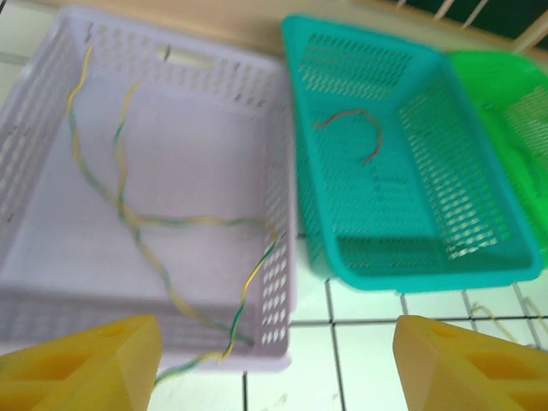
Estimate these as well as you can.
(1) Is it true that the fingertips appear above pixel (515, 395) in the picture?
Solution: yes
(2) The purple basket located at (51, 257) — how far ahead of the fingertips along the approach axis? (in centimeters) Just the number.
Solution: 18.6
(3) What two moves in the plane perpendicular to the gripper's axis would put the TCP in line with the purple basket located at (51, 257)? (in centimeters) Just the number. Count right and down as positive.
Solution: (-20.6, 10.6)
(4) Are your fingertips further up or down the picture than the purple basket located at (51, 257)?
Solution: down
